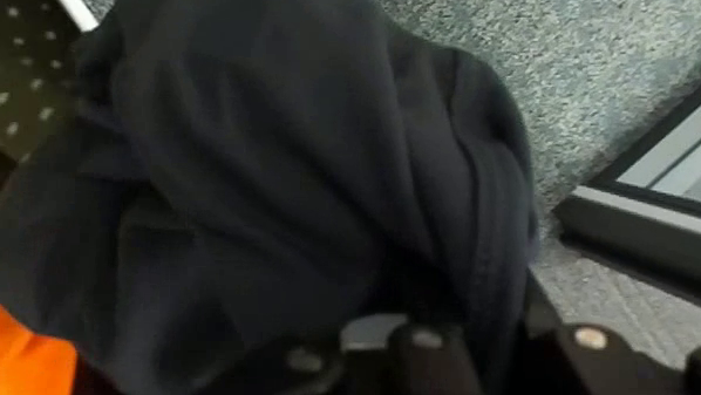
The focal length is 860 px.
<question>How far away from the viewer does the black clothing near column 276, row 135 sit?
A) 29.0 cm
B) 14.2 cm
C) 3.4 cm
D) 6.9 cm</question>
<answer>B)</answer>
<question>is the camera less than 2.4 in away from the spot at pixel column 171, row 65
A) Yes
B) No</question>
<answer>B)</answer>
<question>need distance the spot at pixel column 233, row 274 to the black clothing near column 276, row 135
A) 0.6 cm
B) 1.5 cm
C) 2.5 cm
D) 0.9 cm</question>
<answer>C)</answer>
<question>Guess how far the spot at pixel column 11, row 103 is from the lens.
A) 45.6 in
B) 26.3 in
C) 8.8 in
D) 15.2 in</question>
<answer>D)</answer>
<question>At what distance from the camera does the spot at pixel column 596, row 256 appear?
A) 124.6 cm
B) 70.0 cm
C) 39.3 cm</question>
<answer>A)</answer>
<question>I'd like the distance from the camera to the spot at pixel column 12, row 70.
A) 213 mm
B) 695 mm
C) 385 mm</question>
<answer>C)</answer>
